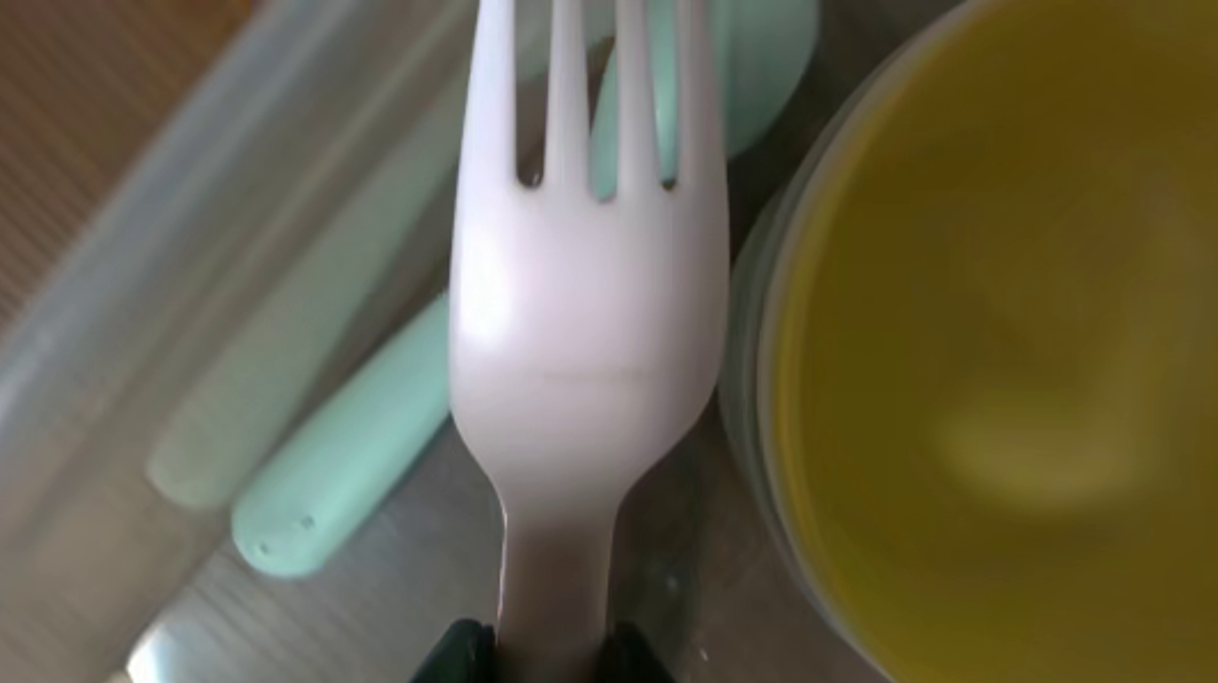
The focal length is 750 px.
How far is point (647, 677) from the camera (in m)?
0.079
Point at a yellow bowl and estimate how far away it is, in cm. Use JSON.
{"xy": [1019, 427], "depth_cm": 14.2}
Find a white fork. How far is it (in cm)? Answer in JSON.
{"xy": [586, 276], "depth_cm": 8.8}
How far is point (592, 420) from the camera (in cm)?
9.1
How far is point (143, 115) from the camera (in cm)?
14.2
